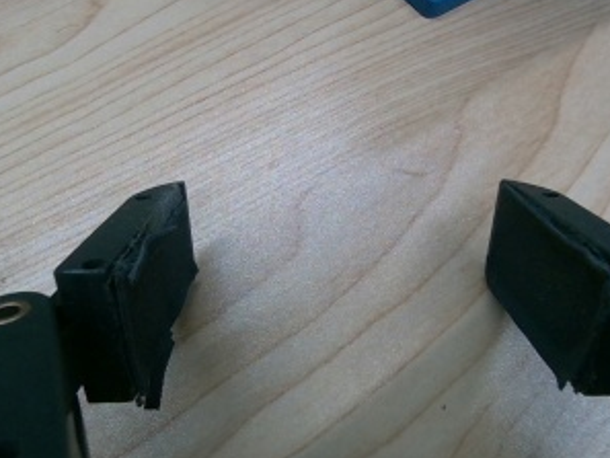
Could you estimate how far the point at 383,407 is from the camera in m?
0.09

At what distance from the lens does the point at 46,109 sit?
12.7cm

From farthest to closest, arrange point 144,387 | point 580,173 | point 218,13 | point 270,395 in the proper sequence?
point 218,13 → point 580,173 → point 270,395 → point 144,387

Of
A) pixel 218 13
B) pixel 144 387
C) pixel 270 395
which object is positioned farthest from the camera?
pixel 218 13

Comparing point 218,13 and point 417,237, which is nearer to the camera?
point 417,237

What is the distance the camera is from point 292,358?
98mm

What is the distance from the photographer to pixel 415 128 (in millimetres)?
123

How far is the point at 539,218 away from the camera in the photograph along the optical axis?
73 millimetres

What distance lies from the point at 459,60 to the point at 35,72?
0.416 ft

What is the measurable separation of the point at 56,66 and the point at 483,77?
12.8 cm

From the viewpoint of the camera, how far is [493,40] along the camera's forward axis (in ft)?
0.45

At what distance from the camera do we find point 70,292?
64 millimetres

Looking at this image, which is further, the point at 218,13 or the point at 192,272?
the point at 218,13

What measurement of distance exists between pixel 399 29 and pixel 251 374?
0.364 ft

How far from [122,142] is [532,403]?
4.68 inches

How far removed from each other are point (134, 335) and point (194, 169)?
0.06m

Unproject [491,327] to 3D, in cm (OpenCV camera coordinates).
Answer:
(4.2, 2.2, 10.0)

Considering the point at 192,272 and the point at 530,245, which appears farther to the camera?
the point at 192,272

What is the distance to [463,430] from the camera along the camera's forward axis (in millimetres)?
91

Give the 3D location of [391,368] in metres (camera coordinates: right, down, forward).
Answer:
(0.019, 0.030, 0.097)

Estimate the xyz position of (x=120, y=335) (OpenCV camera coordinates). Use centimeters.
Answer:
(-2.8, 1.6, 6.7)

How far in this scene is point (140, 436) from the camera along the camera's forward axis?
92mm
